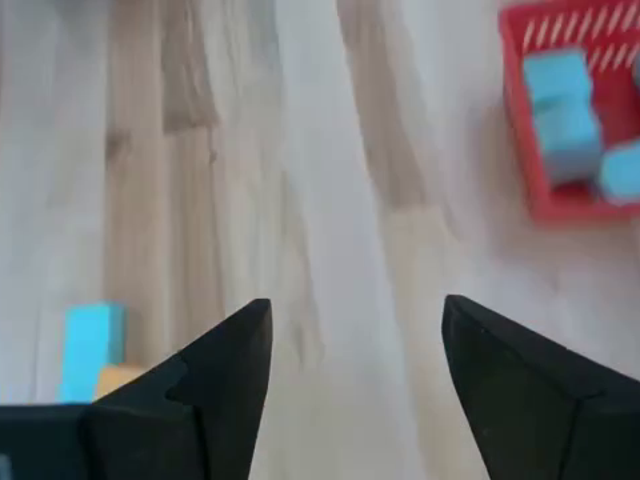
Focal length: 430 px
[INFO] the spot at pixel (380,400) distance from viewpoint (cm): 22.2
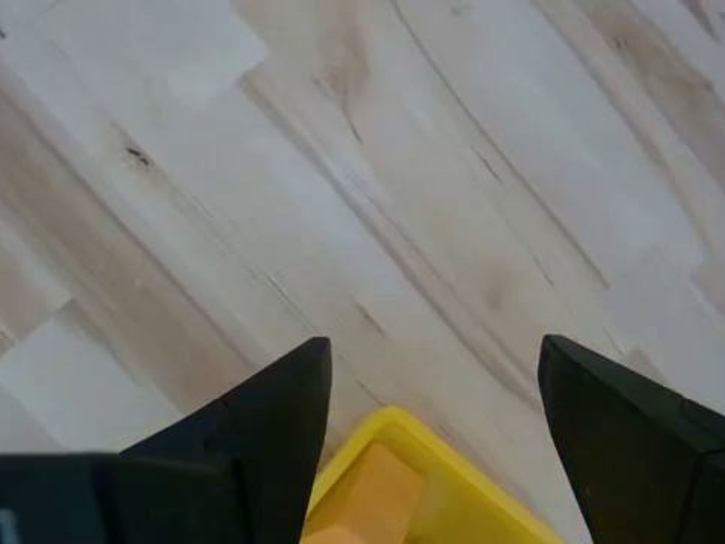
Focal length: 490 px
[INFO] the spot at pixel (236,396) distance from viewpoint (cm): 7.6
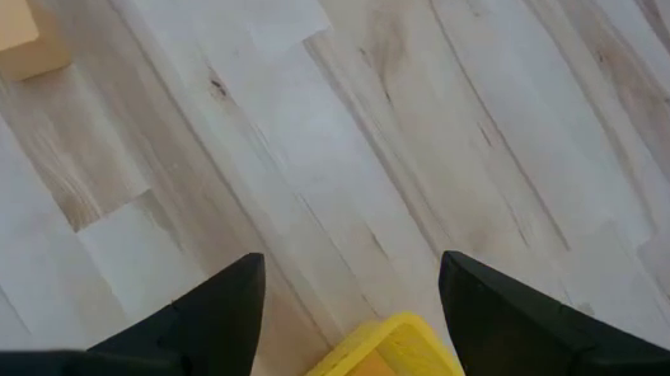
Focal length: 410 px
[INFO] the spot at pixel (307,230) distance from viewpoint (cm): 22.0
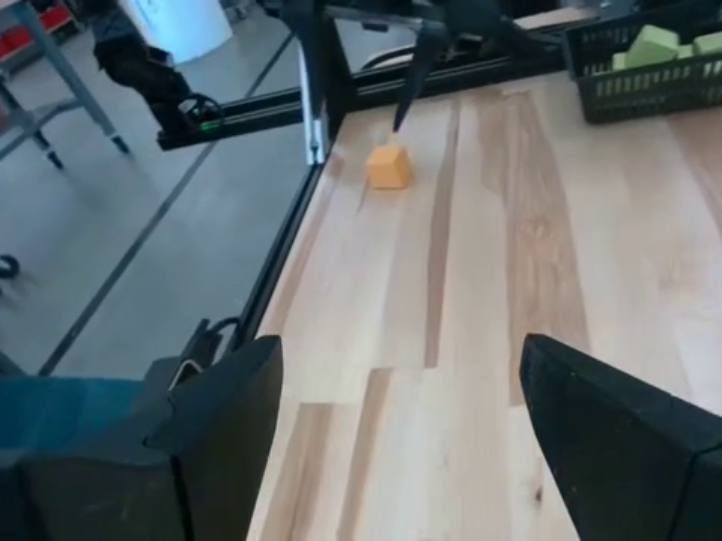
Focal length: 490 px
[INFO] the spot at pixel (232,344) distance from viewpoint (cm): 36.7
